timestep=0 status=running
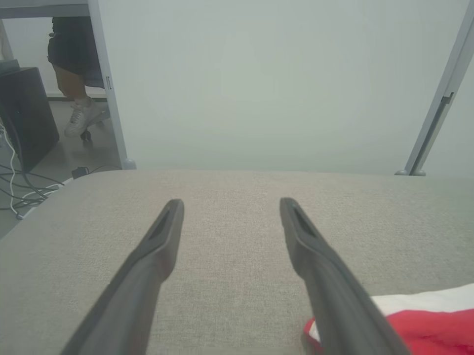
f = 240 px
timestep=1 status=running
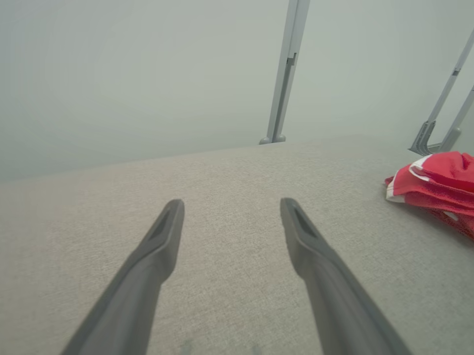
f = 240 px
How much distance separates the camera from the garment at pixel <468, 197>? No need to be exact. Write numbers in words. Eleven inches.
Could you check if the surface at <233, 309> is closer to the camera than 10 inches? Yep.
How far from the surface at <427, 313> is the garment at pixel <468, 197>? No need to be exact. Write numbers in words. Six inches.
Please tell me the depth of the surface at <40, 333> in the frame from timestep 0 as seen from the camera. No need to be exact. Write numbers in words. Eight inches.
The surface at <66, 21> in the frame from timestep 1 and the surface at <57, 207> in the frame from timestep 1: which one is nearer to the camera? The surface at <57, 207> in the frame from timestep 1.
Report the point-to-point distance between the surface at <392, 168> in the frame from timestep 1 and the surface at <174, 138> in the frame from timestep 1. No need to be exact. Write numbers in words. Twenty-one inches.
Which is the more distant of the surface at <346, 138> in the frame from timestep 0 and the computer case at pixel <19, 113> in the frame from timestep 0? The computer case at pixel <19, 113> in the frame from timestep 0.
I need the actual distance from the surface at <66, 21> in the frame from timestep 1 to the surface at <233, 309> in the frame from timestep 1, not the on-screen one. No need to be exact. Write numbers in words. Twenty-four inches.
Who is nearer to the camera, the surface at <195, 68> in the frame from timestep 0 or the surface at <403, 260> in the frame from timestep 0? The surface at <403, 260> in the frame from timestep 0.
